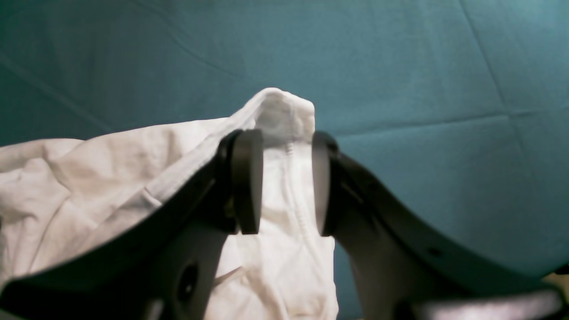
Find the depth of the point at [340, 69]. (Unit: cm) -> 28.2 centimeters
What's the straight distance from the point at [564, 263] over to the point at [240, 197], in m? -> 0.332 meters
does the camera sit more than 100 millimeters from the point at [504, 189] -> yes
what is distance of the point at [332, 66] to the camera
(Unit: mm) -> 283 millimeters
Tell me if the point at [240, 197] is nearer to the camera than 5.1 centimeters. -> no
